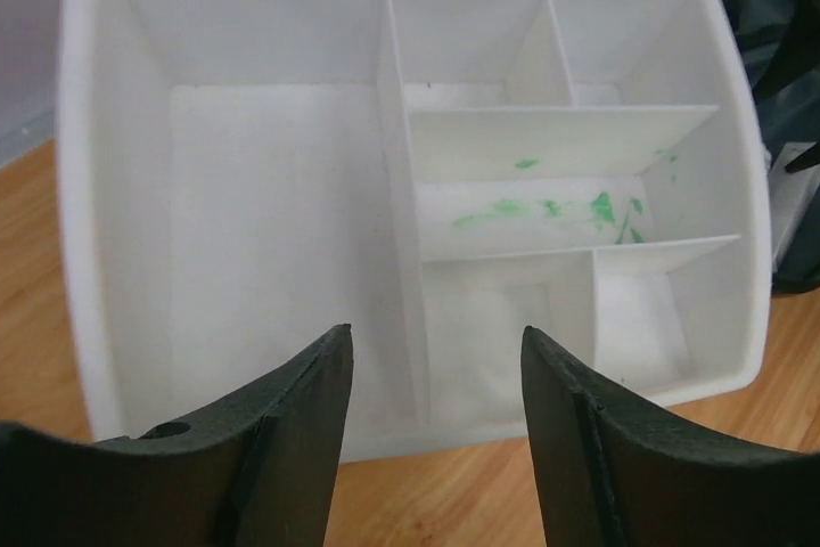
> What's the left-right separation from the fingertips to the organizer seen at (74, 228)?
Left by 3.9 inches.
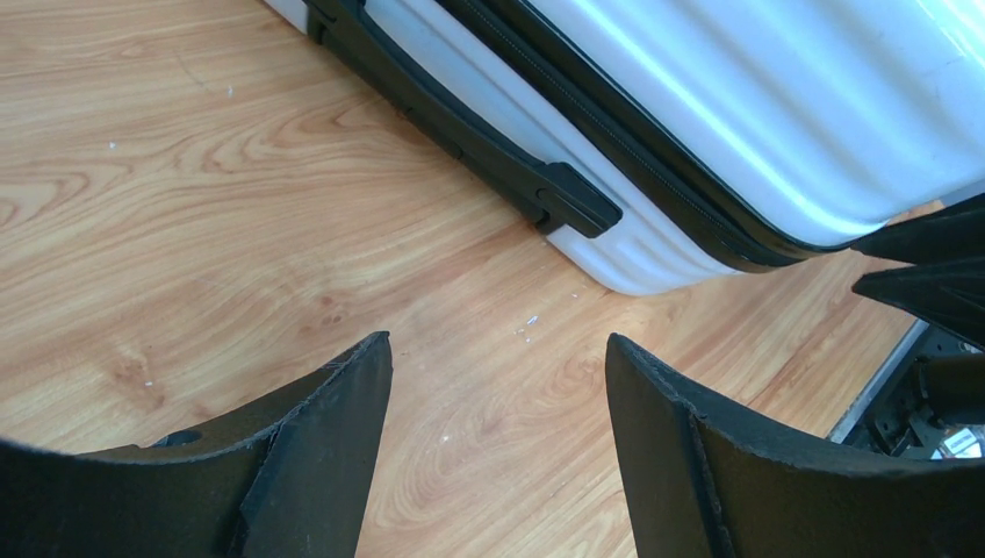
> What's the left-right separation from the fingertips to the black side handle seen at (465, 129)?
Left by 0.7 inches.
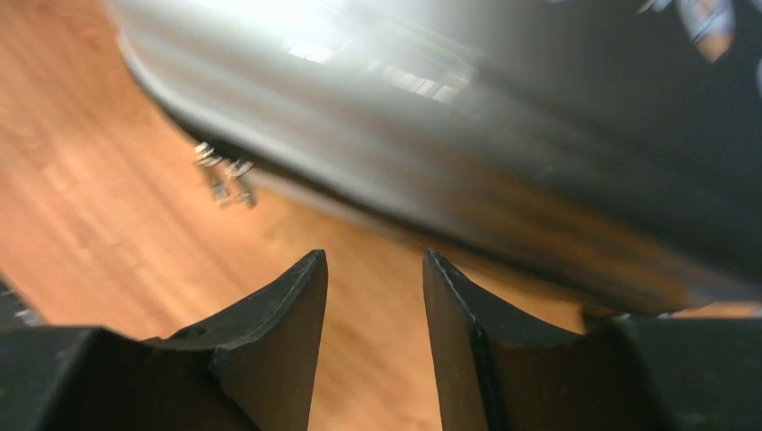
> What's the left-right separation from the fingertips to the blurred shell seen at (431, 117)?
Right by 1.1 inches.
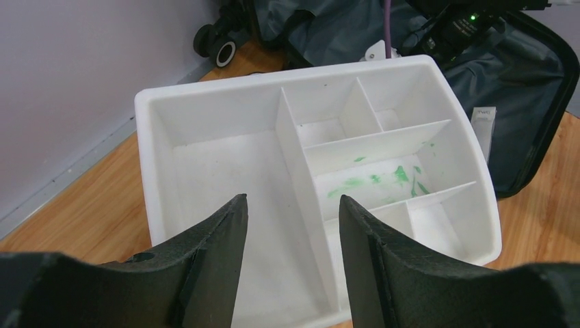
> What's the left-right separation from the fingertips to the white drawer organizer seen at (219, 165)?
Left by 2.4 inches.
